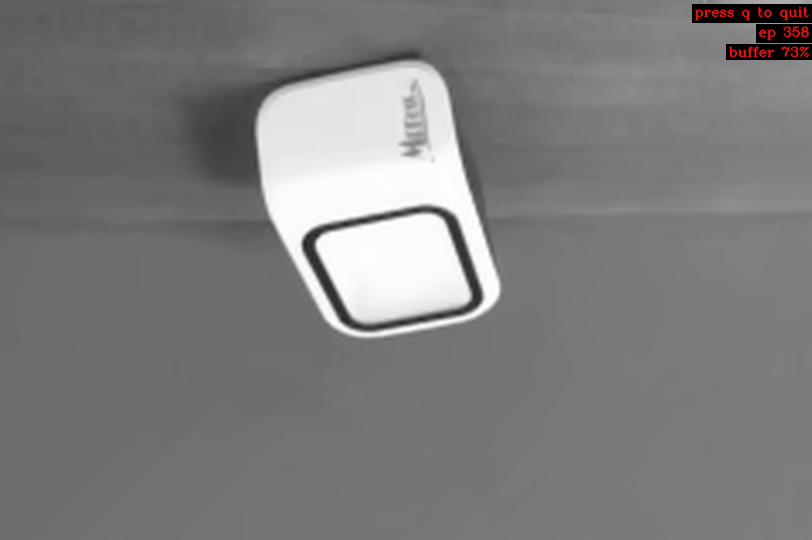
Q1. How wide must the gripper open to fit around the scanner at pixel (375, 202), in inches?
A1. 3.6 inches

